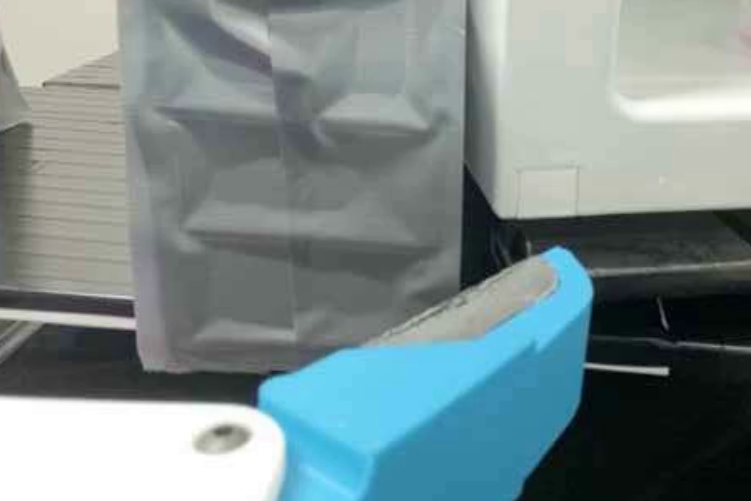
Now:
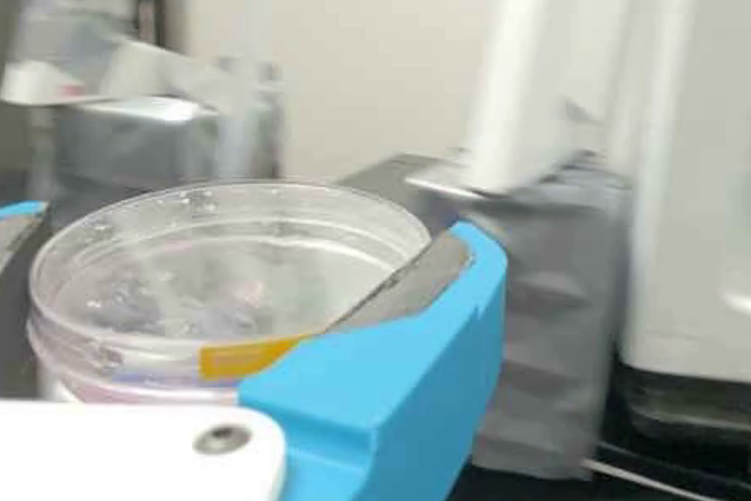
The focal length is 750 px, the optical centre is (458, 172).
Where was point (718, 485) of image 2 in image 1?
[621, 346]
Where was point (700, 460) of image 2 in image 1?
[594, 319]
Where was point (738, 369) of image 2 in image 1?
[632, 198]
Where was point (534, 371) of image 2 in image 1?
[369, 244]
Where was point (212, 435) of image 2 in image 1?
on the gripper
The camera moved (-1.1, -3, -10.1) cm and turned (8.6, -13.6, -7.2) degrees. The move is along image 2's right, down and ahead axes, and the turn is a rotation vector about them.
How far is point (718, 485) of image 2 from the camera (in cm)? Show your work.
Same point in image 1: (621, 346)
Lens distortion: small
With the camera's turn undone = (621, 346) rotated by (-8.6, 13.6, 7.2) degrees = (801, 525)
Shift in x = 801 - 718 = 83 px
Pixels from centre = 801 - 458 = 343 px
Depth = (focal length · move right - pixels from centre · move ahead) / shift = (750 · (-1.1) - 343 · (-10.1)) / 83 = (-825 - (-3464.3)) / 83 = 2639.3 / 83 = 31.8 cm
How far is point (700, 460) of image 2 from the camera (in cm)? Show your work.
Same point in image 1: (594, 319)
Lens distortion: small
With the camera's turn undone = (594, 319) rotated by (-8.6, 13.6, 7.2) degrees = (771, 487)
Shift in x = 771 - 700 = 71 px
Pixels from centre = 771 - 458 = 313 px
Depth = (focal length · move right - pixels from centre · move ahead) / shift = (750 · (-1.1) - 313 · (-10.1)) / 71 = (-825 - (-3161.3)) / 71 = 2336.3 / 71 = 32.9 cm
